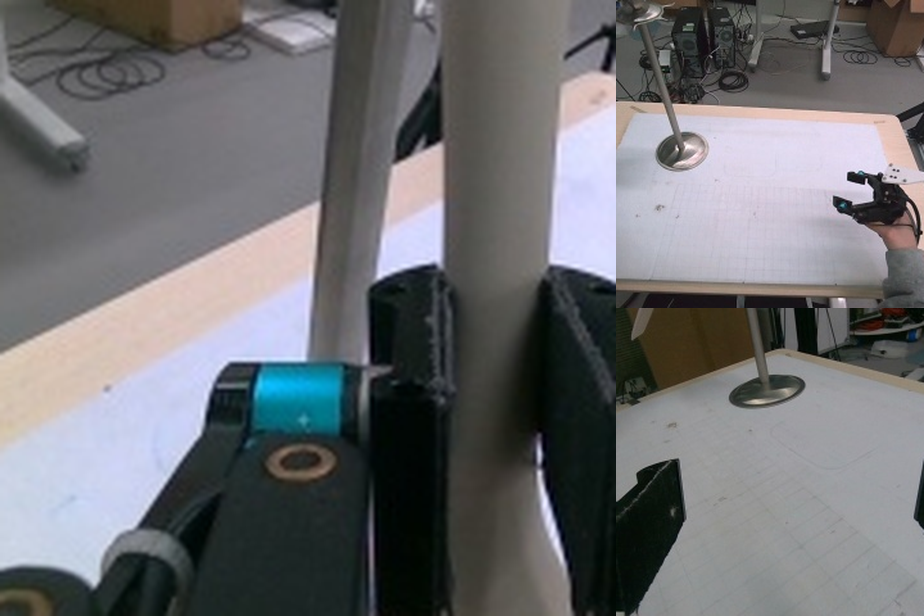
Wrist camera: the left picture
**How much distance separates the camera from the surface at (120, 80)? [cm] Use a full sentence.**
From where the picture was taken, the surface at (120, 80) is about 218.0 centimeters away.

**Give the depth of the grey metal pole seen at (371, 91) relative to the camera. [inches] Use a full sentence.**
Relative to the camera, the grey metal pole seen at (371, 91) sits at a depth of 7.9 inches.

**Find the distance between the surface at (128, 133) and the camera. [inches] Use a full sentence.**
Relative to the camera, the surface at (128, 133) sits at a depth of 77.0 inches.

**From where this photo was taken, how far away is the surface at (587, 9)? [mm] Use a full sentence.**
The depth of the surface at (587, 9) is 3046 millimeters.

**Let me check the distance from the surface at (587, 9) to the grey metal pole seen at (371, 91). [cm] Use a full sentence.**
The real-world distance between the surface at (587, 9) and the grey metal pole seen at (371, 91) is approximately 324.4 centimeters.

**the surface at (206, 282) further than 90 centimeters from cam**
No.

